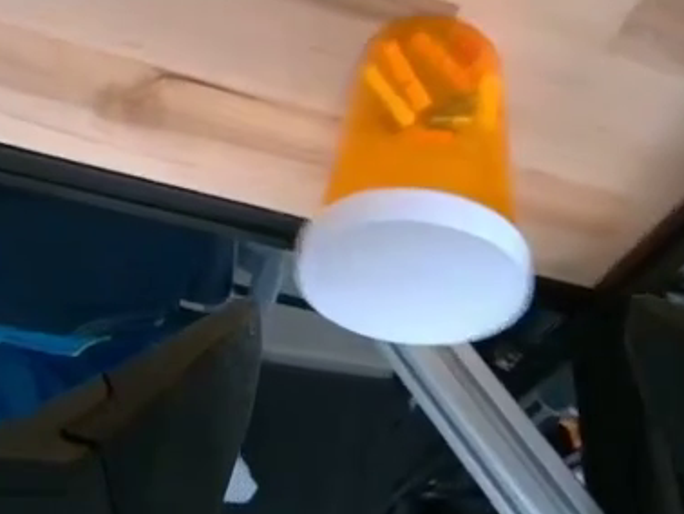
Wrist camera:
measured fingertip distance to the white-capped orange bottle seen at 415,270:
0.013 meters
